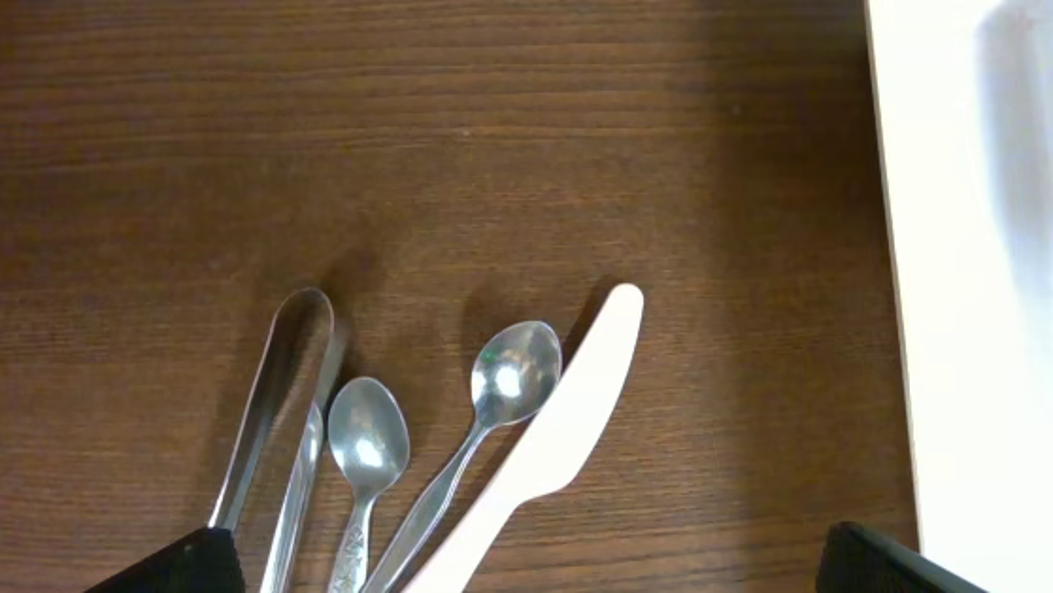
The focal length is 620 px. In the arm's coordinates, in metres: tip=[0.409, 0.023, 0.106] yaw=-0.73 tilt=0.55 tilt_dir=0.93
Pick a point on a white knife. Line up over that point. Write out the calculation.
White knife: pixel (546, 459)
Spot straight below the gripper: (545, 473)
Offset right in the image: about 0.000 m
Offset up in the image: about 0.004 m
Image right, in the arm's axes = (cos(yaw), sin(yaw)) = (cos(-0.73), sin(-0.73)) = (0.745, -0.667)
Image up, in the arm's axes = (-sin(yaw), cos(yaw)) = (0.667, 0.745)
Move = offset right * image right + offset up * image up = 0.000 * (0.745, -0.667) + 0.004 * (0.667, 0.745) = (0.003, 0.003) m
Target = tip + move = (0.409, 0.023) + (0.003, 0.003) = (0.412, 0.026) m
Length of the move = sqrt(0.003^2 + 0.003^2) = 0.004 m
Lined up already (within 0.02 m)? 0.004 < 0.02, so yes
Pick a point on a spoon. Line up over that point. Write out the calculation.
Spoon: pixel (518, 367)
Spot straight below the gripper: (545, 473)
Offset right in the image: about -0.009 m
Offset up in the image: about 0.035 m
Image right, in the arm's axes = (cos(yaw), sin(yaw)) = (cos(-0.73), sin(-0.73)) = (0.745, -0.667)
Image up, in the arm's axes = (-sin(yaw), cos(yaw)) = (0.667, 0.745)
Move = offset right * image right + offset up * image up = -0.009 * (0.745, -0.667) + 0.035 * (0.667, 0.745) = (0.017, 0.032) m
Target = tip + move = (0.409, 0.023) + (0.017, 0.032) = (0.426, 0.055) m
Length of the move = sqrt(0.017^2 + 0.032^2) = 0.036 m
Lined up already (within 0.02 m)? 0.036 >= 0.02, so no
